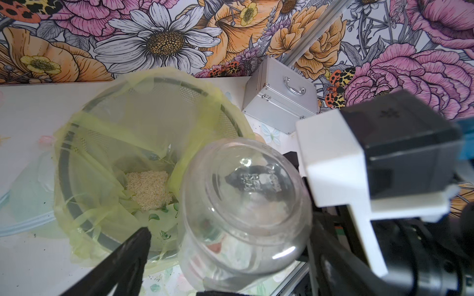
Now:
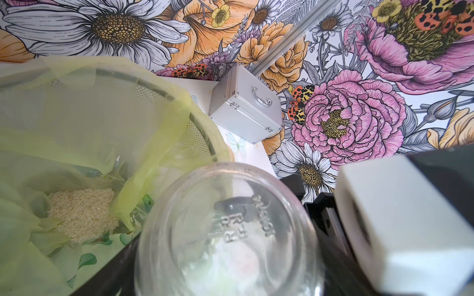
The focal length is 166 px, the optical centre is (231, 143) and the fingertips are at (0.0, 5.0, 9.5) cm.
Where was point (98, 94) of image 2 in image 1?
[155, 96]
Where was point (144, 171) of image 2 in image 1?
[188, 153]
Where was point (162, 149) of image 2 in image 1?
[201, 136]
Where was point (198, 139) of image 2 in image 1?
[229, 127]
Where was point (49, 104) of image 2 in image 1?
[128, 105]
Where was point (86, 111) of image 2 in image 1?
[148, 109]
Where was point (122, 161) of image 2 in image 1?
[172, 149]
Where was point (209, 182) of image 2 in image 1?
[234, 151]
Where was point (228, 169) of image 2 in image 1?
[248, 143]
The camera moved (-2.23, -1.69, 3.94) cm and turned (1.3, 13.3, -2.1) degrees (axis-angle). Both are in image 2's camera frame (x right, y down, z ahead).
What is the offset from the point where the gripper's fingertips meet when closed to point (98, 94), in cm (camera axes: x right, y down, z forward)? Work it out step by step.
In image 1: (155, 96)
Lens distortion: small
Corrected for the turn = (155, 96) rotated by (-1.3, -13.3, 2.1) degrees = (105, 89)
Parallax in x = 105 - 98 = 7 px, too small to triangulate
Depth by eye ≈ 18.1 cm
Right of the camera ≈ -14.6 cm
Down from the camera ≈ -5.0 cm
From the fingertips = (right, down, depth) - fingertips = (-14.6, -5.0, 18.1) - (0.0, 5.0, 9.5) = (-14.6, -10.0, 8.6) cm
Between the fingers? no
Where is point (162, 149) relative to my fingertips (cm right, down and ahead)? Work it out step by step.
In image 1: (201, 136)
Lens distortion: small, but non-square pixels can throw off triangulation
Depth by eye ≈ 25.0 cm
Right of the camera = (x - centre x) × depth / focal length = (162 - 231) × 25.0 / 166 = -10.4 cm
Down from the camera = (y - centre y) × depth / focal length = (149 - 143) × 25.0 / 166 = 0.9 cm
From the fingertips = (right, down, depth) - fingertips = (-10.4, 0.9, 25.0) - (0.0, 5.0, 9.5) = (-10.4, -4.1, 15.5) cm
Between the fingers? no
